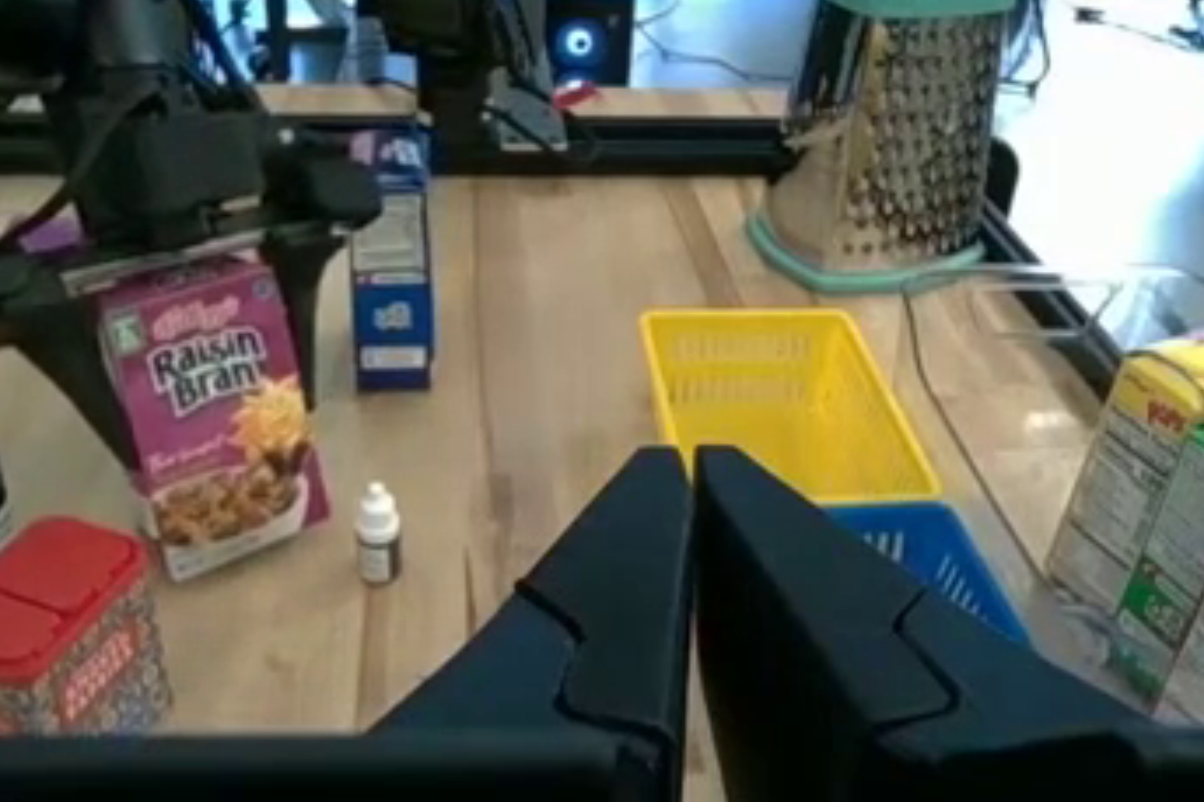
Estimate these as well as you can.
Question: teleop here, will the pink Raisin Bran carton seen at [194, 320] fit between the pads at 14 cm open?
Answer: yes

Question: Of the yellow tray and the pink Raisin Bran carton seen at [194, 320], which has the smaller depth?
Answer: pink Raisin Bran carton

